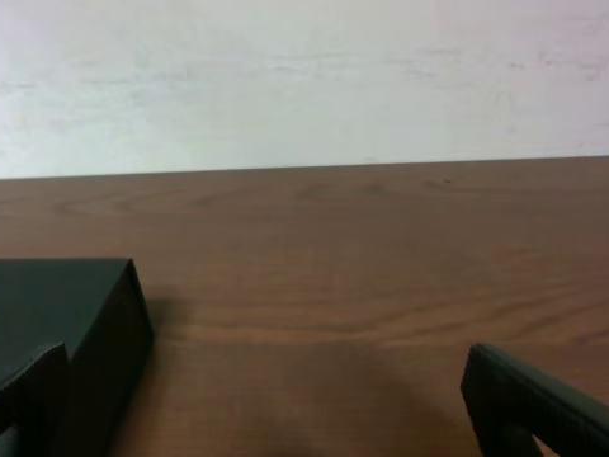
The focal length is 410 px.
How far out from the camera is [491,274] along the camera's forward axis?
1.295ft

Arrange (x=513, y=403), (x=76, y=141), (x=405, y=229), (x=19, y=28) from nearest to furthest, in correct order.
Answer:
(x=513, y=403), (x=405, y=229), (x=19, y=28), (x=76, y=141)

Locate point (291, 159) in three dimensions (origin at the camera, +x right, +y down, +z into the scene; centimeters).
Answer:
(-2.1, -10.2, 61.1)

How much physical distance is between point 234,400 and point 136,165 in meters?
0.447

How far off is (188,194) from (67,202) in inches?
6.64

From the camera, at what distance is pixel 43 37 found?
1.674 ft

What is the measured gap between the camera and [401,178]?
1.882 feet

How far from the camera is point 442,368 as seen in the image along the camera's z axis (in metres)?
0.303

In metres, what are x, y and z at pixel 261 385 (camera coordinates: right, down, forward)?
(-0.031, 0.111, 0.290)

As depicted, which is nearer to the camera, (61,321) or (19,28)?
(61,321)

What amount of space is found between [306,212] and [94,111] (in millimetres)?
344

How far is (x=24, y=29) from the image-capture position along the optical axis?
1.657ft

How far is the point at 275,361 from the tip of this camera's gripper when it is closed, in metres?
0.223

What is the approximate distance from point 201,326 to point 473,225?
31.1 centimetres

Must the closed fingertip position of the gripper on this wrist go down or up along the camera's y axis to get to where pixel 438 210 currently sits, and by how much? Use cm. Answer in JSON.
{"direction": "up", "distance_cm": 5.6}

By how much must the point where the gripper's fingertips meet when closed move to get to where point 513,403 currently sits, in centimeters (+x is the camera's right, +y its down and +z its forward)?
(4.9, -0.1, -1.2)

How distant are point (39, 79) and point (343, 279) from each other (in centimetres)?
50.2

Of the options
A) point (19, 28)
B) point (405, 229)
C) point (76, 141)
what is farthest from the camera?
point (76, 141)

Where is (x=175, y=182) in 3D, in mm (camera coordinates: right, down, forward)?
(-188, -67, 584)

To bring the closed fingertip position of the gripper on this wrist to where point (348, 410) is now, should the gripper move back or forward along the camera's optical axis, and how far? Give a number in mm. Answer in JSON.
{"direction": "forward", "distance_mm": 179}

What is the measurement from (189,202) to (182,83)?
0.166m

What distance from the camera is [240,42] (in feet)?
1.717

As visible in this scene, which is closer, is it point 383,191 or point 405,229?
point 405,229

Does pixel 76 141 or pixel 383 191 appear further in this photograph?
pixel 76 141

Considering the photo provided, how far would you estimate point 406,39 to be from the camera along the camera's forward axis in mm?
533

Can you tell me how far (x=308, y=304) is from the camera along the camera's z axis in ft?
1.185

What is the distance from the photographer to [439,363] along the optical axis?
1.007ft
